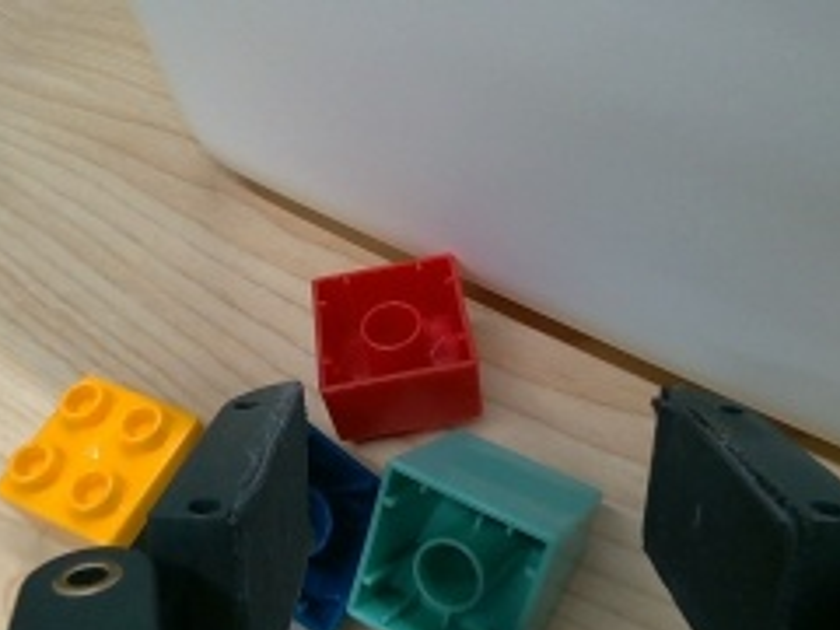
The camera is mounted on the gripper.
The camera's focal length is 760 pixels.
the red block located at column 397, row 348 how wide
(in centimetres)
The real-world width of the red block located at column 397, row 348 is close to 3.1 cm.

Give me the range from the camera to the teal block located at column 474, row 547. (in centimetres)
The teal block located at column 474, row 547 is at a depth of 12.8 cm.

